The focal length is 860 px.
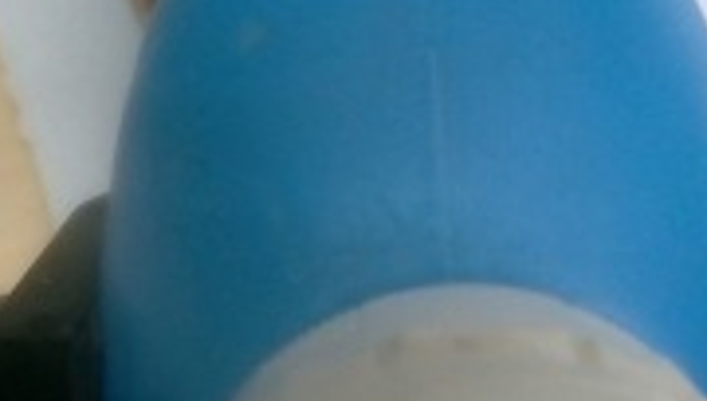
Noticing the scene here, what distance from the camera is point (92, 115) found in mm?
457

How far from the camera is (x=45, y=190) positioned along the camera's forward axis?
468 millimetres

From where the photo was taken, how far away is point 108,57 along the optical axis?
453 mm

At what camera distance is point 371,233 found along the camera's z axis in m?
0.077

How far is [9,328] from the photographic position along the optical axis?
0.279 ft
